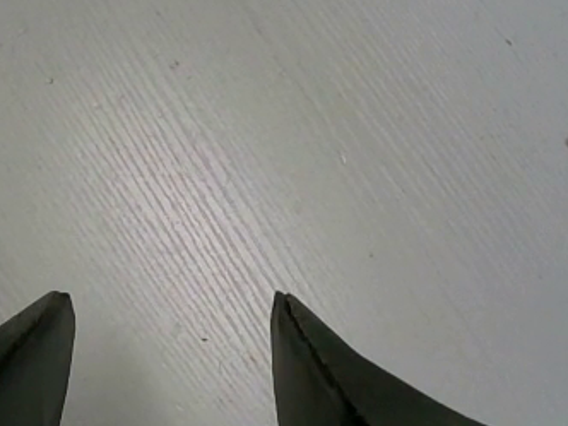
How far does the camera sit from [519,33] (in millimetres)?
336

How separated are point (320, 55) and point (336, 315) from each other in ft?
0.380

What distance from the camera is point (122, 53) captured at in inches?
11.16

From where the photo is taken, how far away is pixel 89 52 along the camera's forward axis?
280 millimetres

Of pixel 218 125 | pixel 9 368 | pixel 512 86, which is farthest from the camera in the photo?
pixel 512 86

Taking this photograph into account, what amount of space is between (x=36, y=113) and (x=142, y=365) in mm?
112

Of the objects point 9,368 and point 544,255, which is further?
point 544,255

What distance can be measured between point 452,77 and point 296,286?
0.405ft

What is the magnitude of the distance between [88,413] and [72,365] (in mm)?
20

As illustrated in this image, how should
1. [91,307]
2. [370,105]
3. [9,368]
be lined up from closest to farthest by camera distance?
[9,368], [91,307], [370,105]

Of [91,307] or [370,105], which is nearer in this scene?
[91,307]

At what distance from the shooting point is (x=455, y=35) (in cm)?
32.7

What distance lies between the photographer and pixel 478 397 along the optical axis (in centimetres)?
29.6

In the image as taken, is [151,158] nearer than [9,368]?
No

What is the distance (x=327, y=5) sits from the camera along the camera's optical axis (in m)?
0.313

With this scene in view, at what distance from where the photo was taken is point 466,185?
0.313m

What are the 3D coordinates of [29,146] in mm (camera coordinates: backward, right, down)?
(-266, -104, -28)

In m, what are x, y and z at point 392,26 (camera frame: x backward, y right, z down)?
(-0.319, 0.049, -0.086)

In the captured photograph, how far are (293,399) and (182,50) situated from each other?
8.10 inches

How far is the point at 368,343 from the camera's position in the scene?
0.943ft

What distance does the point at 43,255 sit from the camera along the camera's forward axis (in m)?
0.259

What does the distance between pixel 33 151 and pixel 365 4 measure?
164mm

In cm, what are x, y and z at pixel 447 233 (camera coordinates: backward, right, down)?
(-30.6, 7.1, 0.9)
